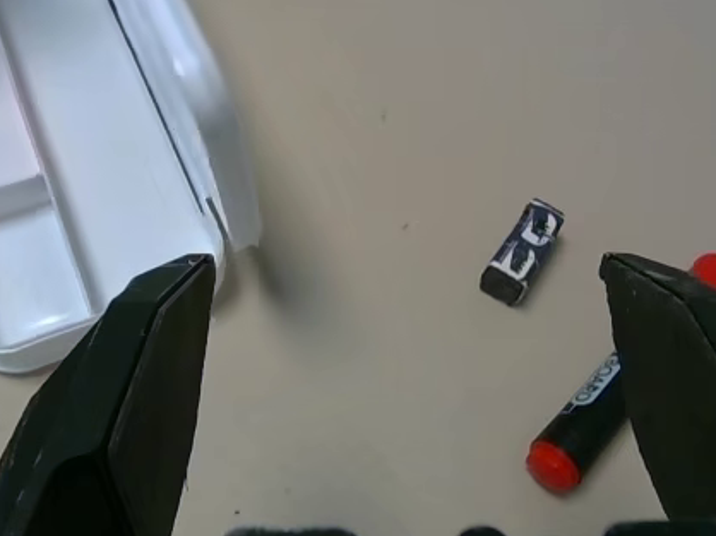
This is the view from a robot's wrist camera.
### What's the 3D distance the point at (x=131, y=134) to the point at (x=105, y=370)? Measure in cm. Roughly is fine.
Best guess: 20 centimeters.

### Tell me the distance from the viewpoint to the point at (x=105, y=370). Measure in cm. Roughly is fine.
Maybe 9 centimeters.

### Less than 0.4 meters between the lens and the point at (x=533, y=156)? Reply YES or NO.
YES.

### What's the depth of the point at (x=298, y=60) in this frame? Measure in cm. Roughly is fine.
It's about 31 centimeters away.

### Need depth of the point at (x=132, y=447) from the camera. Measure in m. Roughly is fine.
About 0.08 meters.

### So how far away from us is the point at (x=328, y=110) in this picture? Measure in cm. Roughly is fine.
The camera is 29 centimeters from the point at (x=328, y=110).

